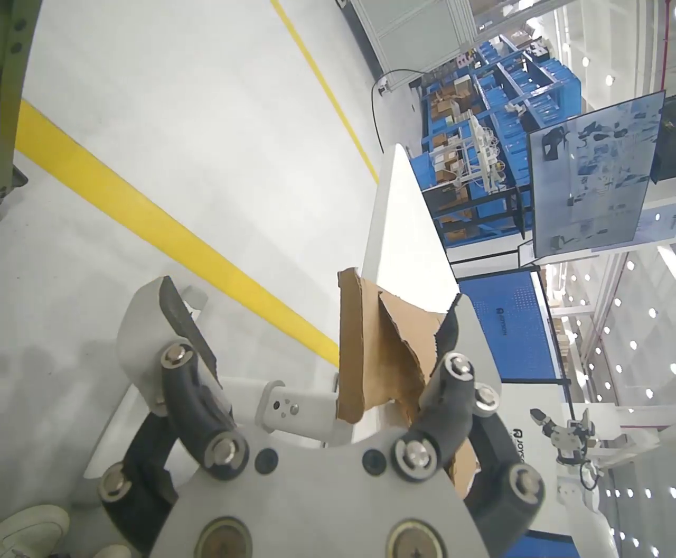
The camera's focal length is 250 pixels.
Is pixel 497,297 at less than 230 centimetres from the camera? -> No.
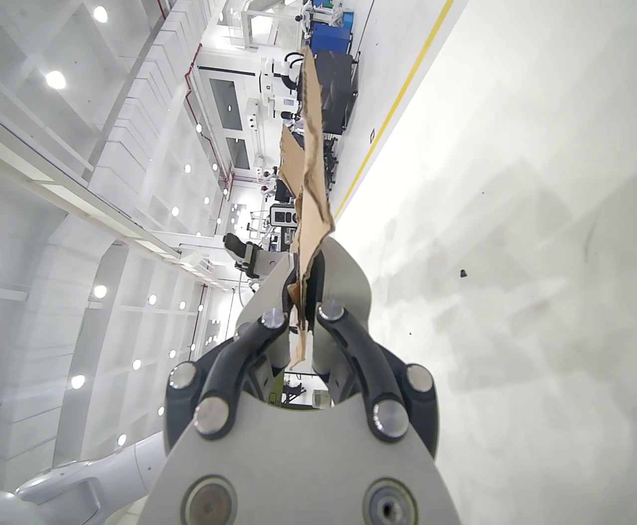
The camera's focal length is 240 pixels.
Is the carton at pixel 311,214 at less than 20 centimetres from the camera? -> Yes.
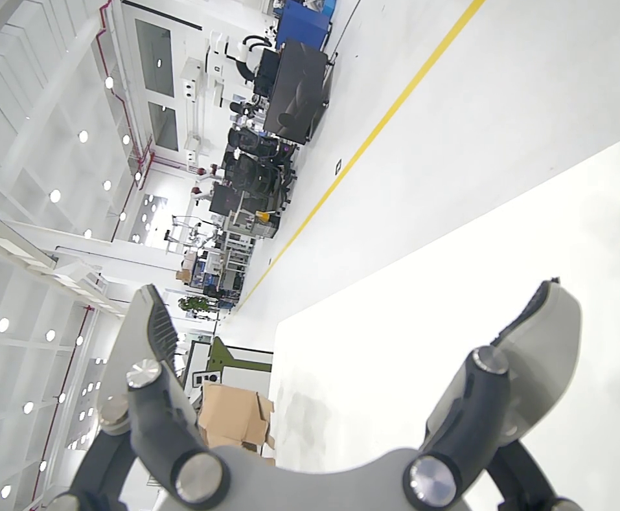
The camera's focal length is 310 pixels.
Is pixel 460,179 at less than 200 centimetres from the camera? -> Yes.
